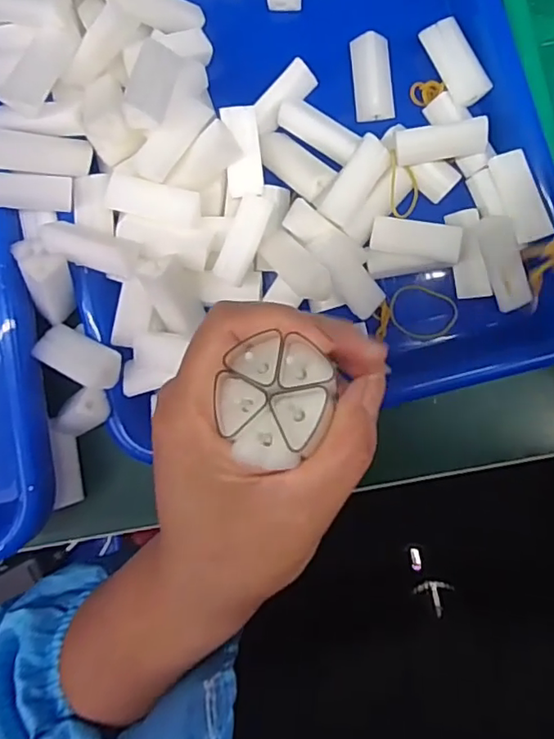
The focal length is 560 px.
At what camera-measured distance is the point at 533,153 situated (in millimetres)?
257

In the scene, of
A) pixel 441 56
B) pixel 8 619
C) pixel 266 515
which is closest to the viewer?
pixel 266 515

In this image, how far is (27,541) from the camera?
1.011ft

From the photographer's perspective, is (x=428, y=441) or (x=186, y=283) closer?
(x=186, y=283)

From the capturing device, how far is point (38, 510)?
302 mm

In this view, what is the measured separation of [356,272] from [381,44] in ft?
0.41

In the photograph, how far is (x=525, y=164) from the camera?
0.25m

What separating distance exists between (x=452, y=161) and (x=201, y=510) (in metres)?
0.21

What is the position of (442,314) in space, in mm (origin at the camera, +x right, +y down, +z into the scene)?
(89, -31, 293)

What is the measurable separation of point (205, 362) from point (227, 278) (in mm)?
99

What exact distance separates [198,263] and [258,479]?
12.5 cm

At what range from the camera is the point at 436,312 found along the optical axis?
0.29 meters

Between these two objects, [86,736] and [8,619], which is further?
[8,619]

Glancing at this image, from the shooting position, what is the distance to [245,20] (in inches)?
11.40

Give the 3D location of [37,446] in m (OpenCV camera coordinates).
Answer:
(-0.116, 0.033, 0.297)

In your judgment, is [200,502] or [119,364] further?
[119,364]

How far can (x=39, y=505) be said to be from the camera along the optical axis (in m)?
0.30

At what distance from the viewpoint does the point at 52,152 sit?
0.29 m

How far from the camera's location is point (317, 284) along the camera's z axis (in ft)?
0.83

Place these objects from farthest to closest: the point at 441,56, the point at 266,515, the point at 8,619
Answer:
the point at 8,619 → the point at 441,56 → the point at 266,515

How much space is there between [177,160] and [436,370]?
0.560 ft

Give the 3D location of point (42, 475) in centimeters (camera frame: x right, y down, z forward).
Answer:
(-11.4, 4.7, 30.1)

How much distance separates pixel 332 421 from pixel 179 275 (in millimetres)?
120
